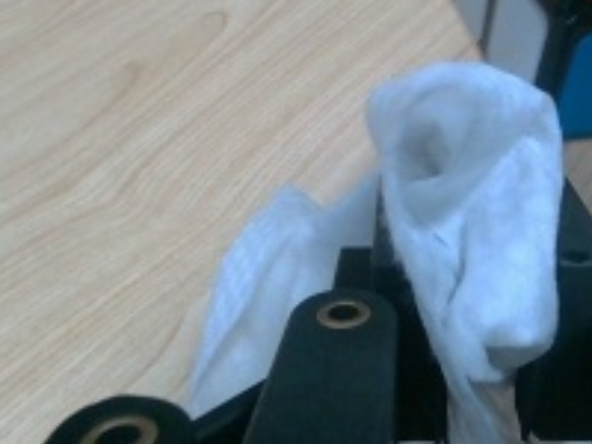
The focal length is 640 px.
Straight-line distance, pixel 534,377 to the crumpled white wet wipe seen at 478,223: 21 millimetres.
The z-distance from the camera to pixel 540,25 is 66 millimetres.
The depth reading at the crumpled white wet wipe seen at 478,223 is 74 millimetres.
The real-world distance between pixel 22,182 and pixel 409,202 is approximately 167 millimetres.
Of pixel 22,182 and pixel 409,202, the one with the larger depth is pixel 22,182.
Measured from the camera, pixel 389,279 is 80 millimetres away.
